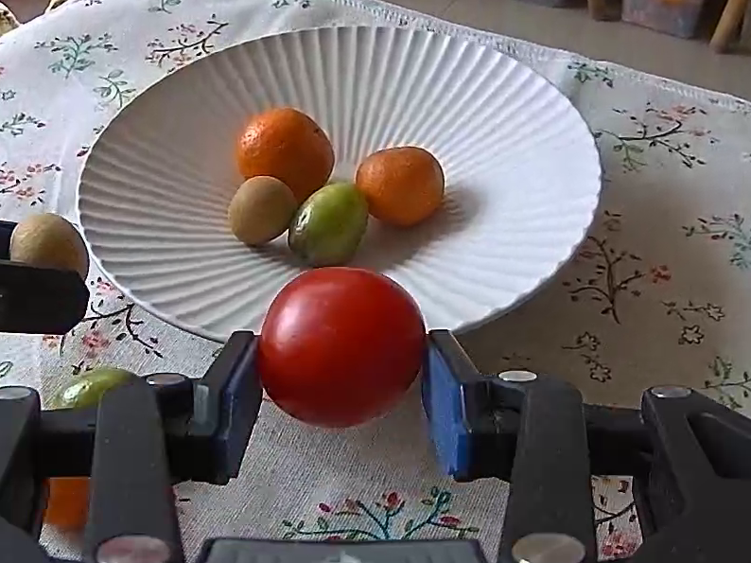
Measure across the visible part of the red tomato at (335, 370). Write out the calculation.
Real size ~ 3.1 cm
Edge pixels: (322, 426), (359, 269)
Size in the image = sqrt((359 - 322)**2 + (426 - 269)**2) = 161 px
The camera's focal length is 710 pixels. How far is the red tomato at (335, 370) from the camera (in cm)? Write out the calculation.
Distance from the camera = focal length * real size / size in the image = 710 * 3.1 / 161 = 13.7 cm
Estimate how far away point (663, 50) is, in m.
1.066
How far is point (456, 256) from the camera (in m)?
0.256
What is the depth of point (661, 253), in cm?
28.0
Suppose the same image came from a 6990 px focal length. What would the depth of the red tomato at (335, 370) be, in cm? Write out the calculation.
Distance from the camera = focal length * real size / size in the image = 6990 * 3.1 / 161 = 134.6 cm
